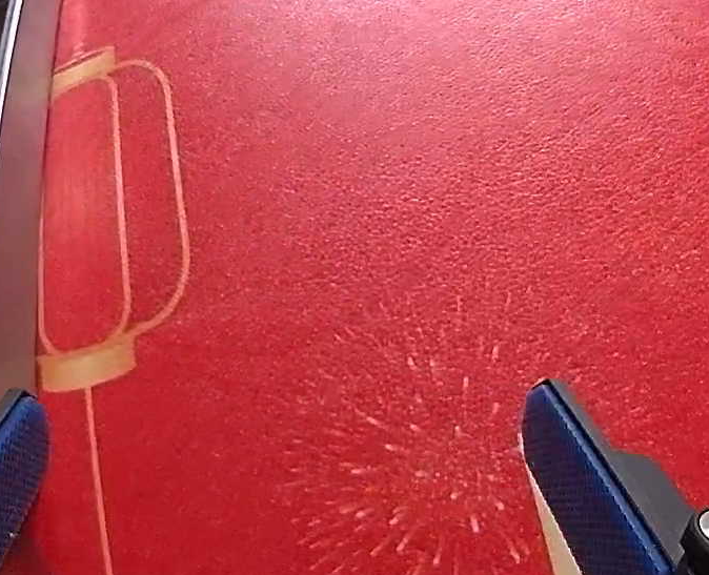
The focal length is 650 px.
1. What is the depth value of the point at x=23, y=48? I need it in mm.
Roughly 240 millimetres from the viewpoint.
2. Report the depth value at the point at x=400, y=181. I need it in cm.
21.2 centimetres or so.
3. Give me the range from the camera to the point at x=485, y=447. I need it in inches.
7.0 inches from the camera.
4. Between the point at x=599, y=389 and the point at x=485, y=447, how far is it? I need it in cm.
Just about 3.6 centimetres.
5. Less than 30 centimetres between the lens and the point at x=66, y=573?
yes
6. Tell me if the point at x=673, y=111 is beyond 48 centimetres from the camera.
no
